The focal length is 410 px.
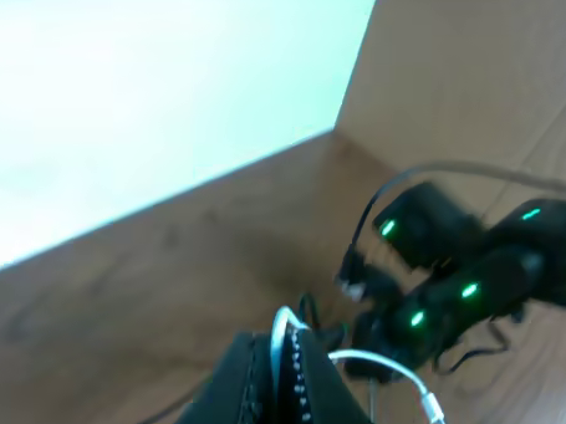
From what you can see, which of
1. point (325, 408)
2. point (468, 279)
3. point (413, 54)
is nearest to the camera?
point (325, 408)

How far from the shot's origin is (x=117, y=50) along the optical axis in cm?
48.8

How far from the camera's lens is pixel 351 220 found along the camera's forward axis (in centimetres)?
78.7

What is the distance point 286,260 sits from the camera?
2.197 feet

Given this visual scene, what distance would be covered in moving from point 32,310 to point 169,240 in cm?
21.1

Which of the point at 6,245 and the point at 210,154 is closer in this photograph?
the point at 6,245

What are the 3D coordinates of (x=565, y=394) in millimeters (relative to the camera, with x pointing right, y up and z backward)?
(415, -269, -598)

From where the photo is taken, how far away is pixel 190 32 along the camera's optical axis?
55.3cm

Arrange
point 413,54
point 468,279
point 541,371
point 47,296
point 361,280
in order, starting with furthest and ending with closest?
point 413,54
point 541,371
point 47,296
point 361,280
point 468,279

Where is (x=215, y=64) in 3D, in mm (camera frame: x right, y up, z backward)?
(-104, 228, -617)

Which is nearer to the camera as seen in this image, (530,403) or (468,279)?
(468,279)

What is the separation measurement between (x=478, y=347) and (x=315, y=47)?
0.598 meters

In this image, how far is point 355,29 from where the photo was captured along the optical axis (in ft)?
2.770

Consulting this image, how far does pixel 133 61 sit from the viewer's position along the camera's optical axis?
51.2 cm

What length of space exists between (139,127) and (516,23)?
0.648 m

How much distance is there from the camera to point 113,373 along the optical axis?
1.551 feet

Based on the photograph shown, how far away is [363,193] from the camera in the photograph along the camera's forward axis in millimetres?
865

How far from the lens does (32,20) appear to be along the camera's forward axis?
40.2cm

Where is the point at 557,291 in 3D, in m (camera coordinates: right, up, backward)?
(0.185, -0.054, -0.274)

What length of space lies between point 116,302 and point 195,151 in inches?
11.36

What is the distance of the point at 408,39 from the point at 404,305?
2.102ft

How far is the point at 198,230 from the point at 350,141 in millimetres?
509

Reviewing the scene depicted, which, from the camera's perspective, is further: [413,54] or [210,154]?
[413,54]
